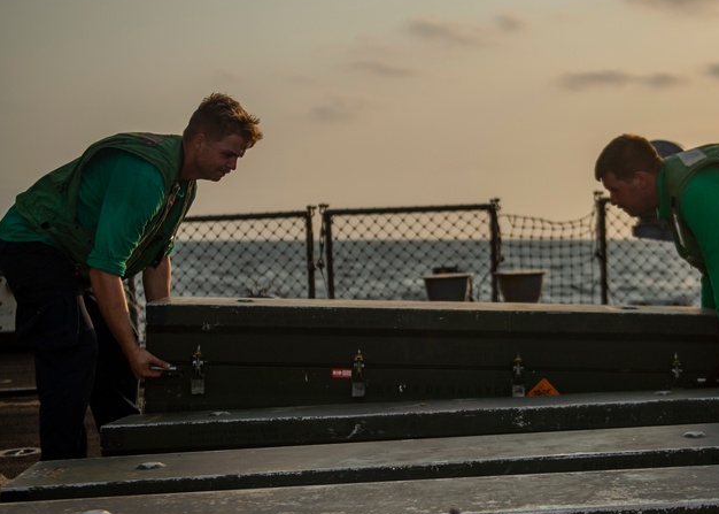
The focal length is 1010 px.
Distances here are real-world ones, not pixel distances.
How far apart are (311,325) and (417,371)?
0.49m

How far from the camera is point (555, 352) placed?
171 inches

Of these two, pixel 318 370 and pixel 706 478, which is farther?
pixel 318 370

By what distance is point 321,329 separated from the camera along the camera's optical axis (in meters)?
4.33

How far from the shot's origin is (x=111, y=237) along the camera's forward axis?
4181 mm

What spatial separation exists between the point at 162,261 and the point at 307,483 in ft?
7.98

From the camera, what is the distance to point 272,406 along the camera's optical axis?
14.4 feet

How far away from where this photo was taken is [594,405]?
3633 mm

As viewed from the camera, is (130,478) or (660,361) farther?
(660,361)

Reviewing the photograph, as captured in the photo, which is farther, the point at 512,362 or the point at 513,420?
the point at 512,362

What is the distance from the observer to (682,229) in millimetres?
4973

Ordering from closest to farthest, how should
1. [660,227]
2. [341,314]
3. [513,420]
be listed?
1. [513,420]
2. [341,314]
3. [660,227]

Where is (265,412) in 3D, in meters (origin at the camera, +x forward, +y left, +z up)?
(3.91, 0.35, -0.59)

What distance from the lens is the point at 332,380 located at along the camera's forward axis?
4.34 meters

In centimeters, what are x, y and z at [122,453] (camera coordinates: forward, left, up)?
(372, 85, -70)

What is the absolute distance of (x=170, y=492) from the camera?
115 inches

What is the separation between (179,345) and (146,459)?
3.96ft

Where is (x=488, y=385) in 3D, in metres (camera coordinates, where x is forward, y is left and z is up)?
(4.35, -0.56, -0.55)

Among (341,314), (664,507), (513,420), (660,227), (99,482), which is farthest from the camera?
(660,227)

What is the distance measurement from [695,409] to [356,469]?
4.67 ft

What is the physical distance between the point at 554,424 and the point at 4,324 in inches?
412

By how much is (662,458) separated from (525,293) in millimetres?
7838

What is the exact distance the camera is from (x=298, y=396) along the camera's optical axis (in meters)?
4.38
